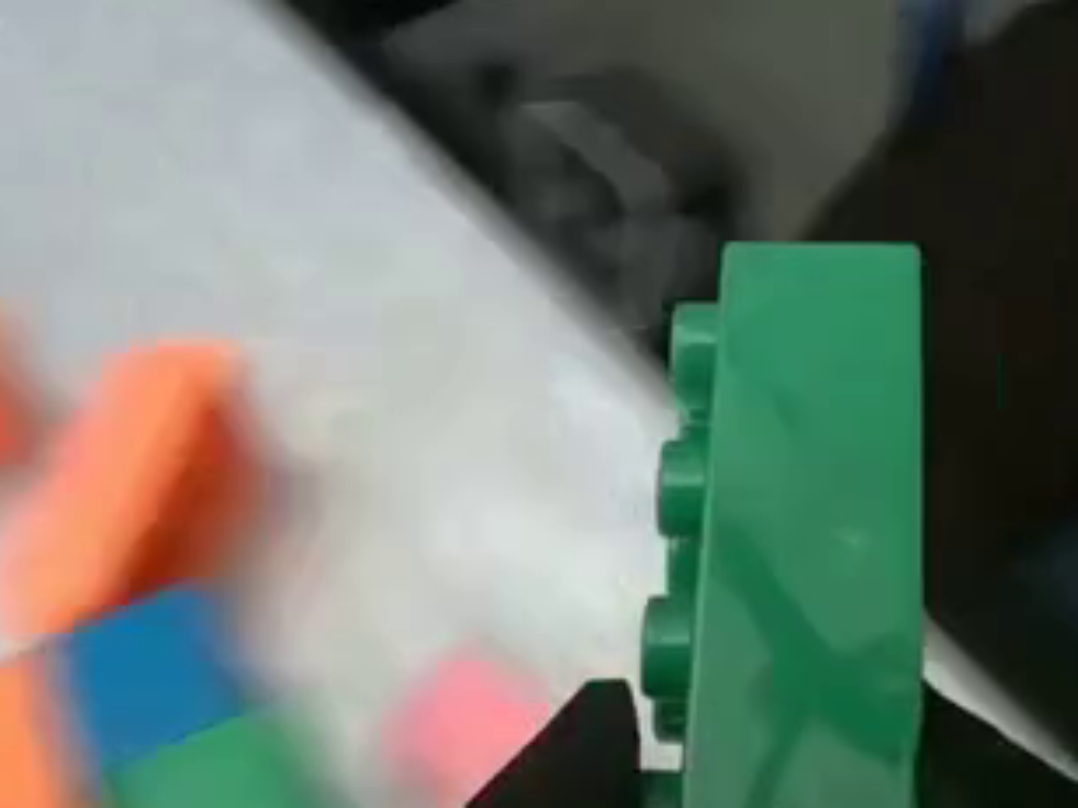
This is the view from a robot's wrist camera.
[request] Guess how far the blue block at pixel (152,680) is from the lens. Give it in m. Digits only.
[reply] 0.197
[request] Tell me how wide the blue block at pixel (152,680) is. Give it in m. Digits only.
[reply] 0.026
